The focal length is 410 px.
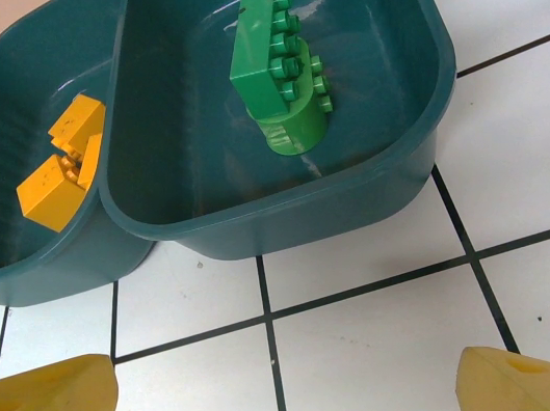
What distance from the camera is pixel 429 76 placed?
17.4cm

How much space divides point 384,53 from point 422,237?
119 millimetres

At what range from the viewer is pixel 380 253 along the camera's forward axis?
19.6 centimetres

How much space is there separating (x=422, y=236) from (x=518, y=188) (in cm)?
4.7

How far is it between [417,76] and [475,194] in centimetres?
6.4

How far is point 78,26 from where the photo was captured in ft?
1.13

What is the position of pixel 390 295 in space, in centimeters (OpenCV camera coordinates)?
(5.3, 4.1, 18.5)

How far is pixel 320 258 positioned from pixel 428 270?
5.2 cm

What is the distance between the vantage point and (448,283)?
0.582 ft

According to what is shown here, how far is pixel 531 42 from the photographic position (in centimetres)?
21.5

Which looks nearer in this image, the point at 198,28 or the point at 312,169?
the point at 312,169

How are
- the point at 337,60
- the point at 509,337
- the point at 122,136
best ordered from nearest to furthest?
the point at 509,337, the point at 122,136, the point at 337,60

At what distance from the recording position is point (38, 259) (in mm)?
196

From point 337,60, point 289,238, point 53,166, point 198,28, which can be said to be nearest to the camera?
point 289,238

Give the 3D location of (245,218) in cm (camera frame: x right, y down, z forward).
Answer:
(-1.1, 0.5, 15.6)

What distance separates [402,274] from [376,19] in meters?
0.17

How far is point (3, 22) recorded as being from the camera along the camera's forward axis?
0.46 metres

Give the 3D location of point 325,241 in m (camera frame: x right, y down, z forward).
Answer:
(0.026, 0.019, 0.211)

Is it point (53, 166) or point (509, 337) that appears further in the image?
point (53, 166)

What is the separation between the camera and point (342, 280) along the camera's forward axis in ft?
0.65

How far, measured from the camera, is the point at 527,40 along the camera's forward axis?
0.711 feet

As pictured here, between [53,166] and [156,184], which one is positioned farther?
[53,166]

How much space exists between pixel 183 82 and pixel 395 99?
15.2 cm
